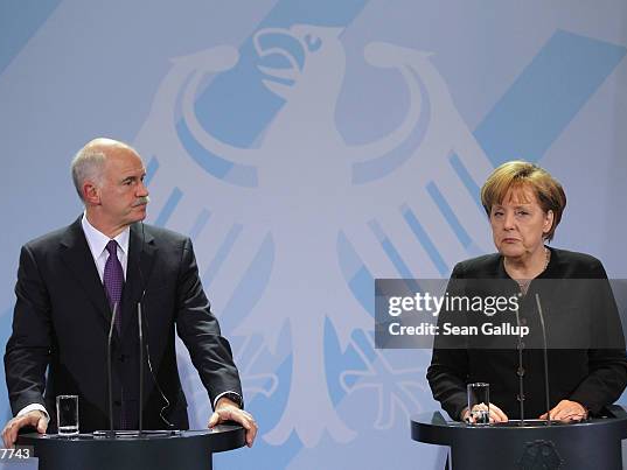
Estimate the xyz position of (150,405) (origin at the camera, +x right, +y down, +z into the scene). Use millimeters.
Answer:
(-558, 582, 7952)

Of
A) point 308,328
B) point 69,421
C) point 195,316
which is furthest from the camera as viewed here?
point 308,328

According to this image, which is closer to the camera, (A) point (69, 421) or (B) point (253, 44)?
(A) point (69, 421)

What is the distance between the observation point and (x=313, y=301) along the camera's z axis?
9.95 metres

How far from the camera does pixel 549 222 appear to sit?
7.80 meters

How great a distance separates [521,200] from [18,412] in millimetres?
1792

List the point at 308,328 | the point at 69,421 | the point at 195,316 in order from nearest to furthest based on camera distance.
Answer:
1. the point at 69,421
2. the point at 195,316
3. the point at 308,328

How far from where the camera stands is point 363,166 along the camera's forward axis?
997cm

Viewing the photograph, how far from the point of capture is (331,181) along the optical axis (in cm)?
999

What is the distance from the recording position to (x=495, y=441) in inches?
268

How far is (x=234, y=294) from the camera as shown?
9984mm

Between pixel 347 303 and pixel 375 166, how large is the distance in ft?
1.98

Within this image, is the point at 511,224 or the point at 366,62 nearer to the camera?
the point at 511,224

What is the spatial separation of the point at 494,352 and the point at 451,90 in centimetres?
245

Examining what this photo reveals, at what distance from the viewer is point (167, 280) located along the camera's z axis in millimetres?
8015

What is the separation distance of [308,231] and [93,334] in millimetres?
2268

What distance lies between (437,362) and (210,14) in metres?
2.76

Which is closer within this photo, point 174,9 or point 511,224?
point 511,224

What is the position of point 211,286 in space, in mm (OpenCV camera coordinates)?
(-436, 220, 9992)

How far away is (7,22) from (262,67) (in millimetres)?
1153

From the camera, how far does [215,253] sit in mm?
10007

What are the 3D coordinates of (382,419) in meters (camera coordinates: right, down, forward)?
(0.29, 0.79, 9.91)

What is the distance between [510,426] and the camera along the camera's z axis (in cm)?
687
